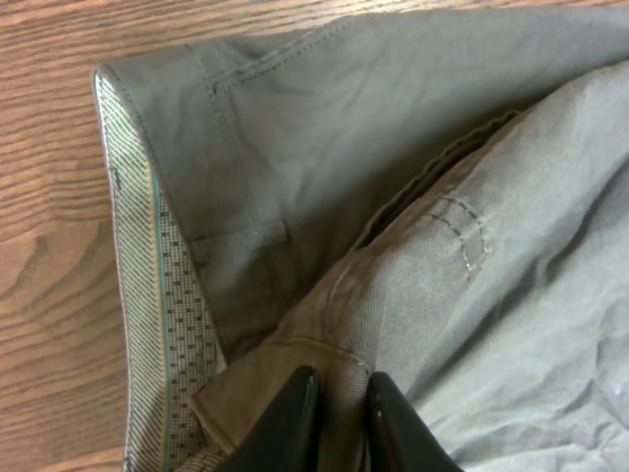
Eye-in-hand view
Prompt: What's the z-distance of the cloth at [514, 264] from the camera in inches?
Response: ~8.3in.

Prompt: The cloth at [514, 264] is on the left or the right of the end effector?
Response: Right.

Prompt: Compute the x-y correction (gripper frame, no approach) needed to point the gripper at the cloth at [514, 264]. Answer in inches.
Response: Right by 3.3in; down by 1.3in.

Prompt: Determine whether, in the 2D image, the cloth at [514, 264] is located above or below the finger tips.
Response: Above.

